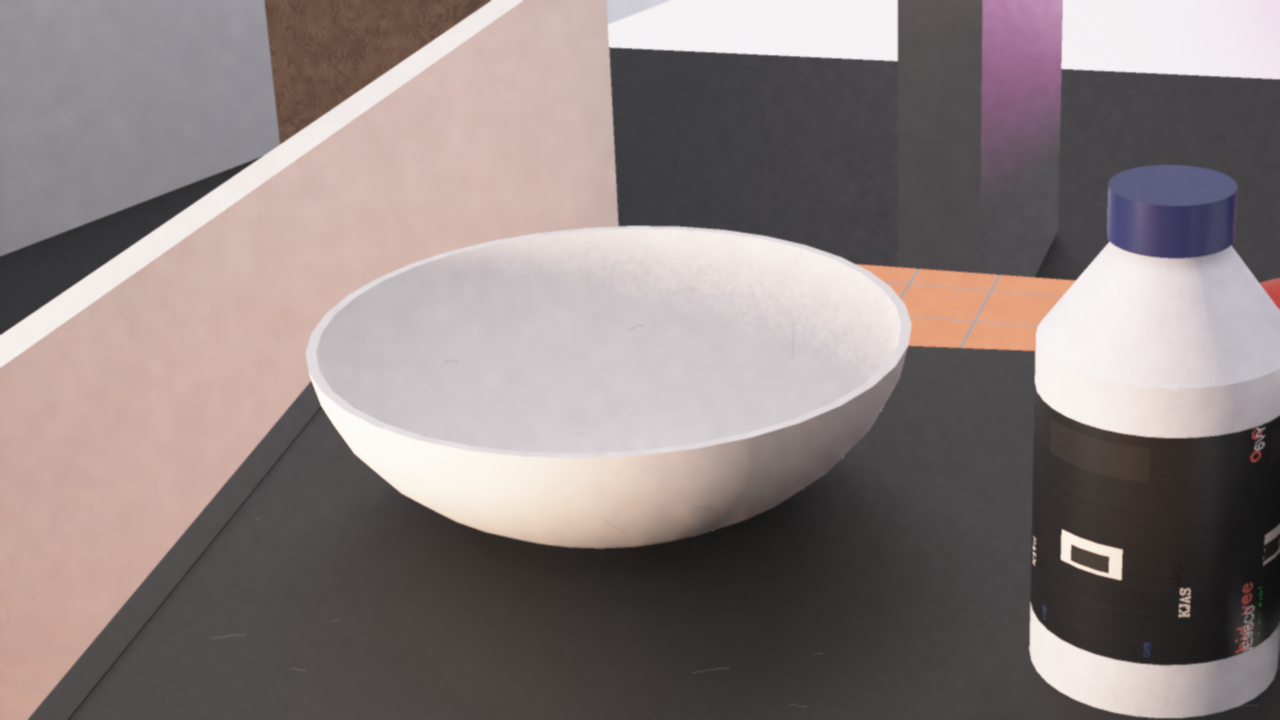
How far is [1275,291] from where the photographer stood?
696 millimetres

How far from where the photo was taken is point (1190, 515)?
572mm

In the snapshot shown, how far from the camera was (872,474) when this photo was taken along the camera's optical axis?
28.66 inches

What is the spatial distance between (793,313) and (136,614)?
229 millimetres

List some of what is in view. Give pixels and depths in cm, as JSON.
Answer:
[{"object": "bottle", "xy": [1159, 461], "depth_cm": 56.8}]

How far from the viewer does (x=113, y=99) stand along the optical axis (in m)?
4.459

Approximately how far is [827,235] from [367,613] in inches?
141.78

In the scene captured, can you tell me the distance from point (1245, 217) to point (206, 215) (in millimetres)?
3296

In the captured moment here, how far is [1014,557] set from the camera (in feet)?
2.215

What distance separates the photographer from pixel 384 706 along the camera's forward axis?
616 millimetres

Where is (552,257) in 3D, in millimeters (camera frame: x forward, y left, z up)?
(787, 29, 33)

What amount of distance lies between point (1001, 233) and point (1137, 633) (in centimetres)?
310.8

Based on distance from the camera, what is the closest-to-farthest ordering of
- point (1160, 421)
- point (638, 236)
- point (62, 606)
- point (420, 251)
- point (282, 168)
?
point (1160, 421) < point (638, 236) < point (62, 606) < point (282, 168) < point (420, 251)

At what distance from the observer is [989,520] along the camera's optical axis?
2.285ft

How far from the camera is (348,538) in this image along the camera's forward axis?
0.705 meters

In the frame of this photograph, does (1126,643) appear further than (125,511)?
No

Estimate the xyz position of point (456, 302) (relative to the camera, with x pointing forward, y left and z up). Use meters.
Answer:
(0.774, 0.059, 0.018)

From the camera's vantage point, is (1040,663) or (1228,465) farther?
(1040,663)
